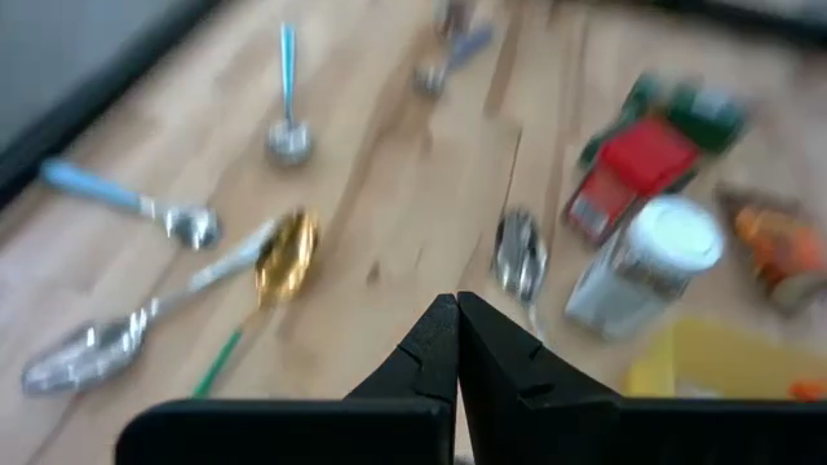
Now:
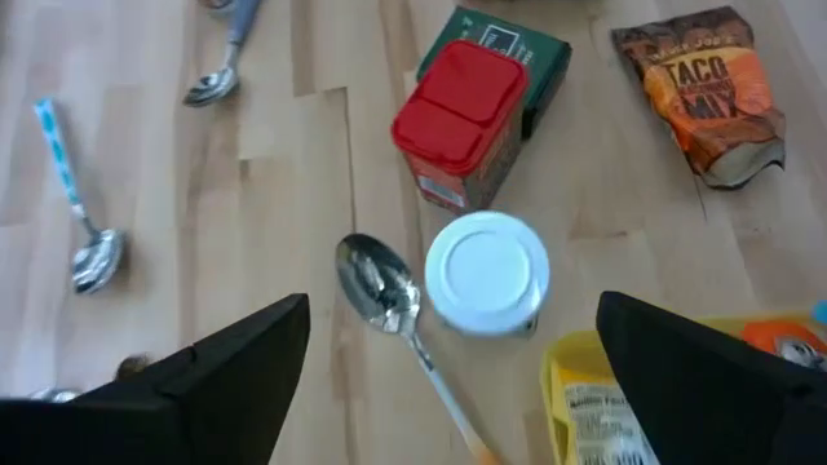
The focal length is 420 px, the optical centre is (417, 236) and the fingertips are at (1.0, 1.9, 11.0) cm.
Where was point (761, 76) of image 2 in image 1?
[817, 245]
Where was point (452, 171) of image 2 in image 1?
[637, 186]
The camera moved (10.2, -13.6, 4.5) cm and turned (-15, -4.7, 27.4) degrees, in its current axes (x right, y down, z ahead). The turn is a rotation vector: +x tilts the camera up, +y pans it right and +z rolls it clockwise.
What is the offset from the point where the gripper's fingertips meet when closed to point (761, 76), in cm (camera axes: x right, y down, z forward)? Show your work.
Same point in image 1: (817, 245)
Lens distortion: small
Without the rotation = (817, 245) rotated by (15, 4.7, -27.4) degrees = (854, -102)
Parallax in y = -102 - 76 = -178 px
Pixels from centre = -102 - 236 = -338 px
Depth = (focal length * move down - pixels from centre * move ahead) / parallax = (420 * (-13.6) - (-338) * 4.5) / (-178) = (-5712 - (-1521)) / (-178) = -4191 / (-178) = 23.5 cm
Right of the camera ~ 19.6 cm
Down from the camera ~ -9.1 cm
Offset = (right, down, depth) - fingertips = (19.6, -9.1, 23.5) - (1.0, 1.9, 11.0) = (18.6, -11.0, 12.5) cm
Would the fingertips close on that exact spot? no
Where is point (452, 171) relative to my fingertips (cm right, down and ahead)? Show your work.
Same point in image 1: (637, 186)
Lens distortion: small
Without the rotation = (637, 186) rotated by (15, 4.7, -27.4) degrees = (624, -57)
Parallax in y = -57 - 171 = -228 px
Pixels from centre = -57 - 236 = -293 px
Depth = (focal length * move down - pixels from centre * move ahead) / parallax = (420 * (-13.6) - (-293) * 4.5) / (-228) = (-5712 - (-1318.5)) / (-228) = -4393.5 / (-228) = 19.3 cm
Right of the camera = (x - centre x) * depth / focal length = (452 - 417) * 19.3 / 420 = 1.6 cm
Down from the camera = (y - centre y) * depth / focal length = (171 - 236) * 19.3 / 420 = -3.0 cm
Offset = (right, down, depth) - fingertips = (1.6, -3.0, 19.3) - (1.0, 1.9, 11.0) = (0.6, -4.9, 8.3) cm
Would the fingertips close on that exact spot? no
